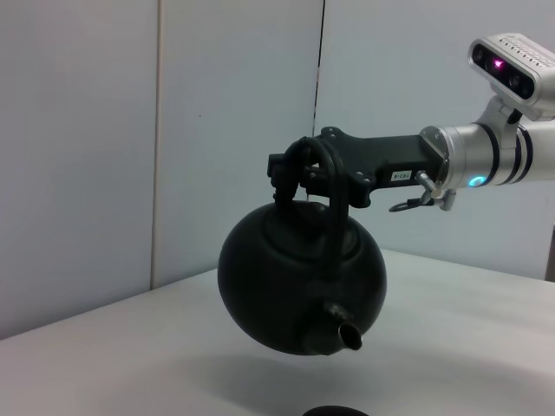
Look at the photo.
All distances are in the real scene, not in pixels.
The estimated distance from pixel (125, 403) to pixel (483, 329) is 15.0 inches.
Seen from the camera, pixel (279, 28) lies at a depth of 31.6 inches.
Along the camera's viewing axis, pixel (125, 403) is 15.3 inches out.
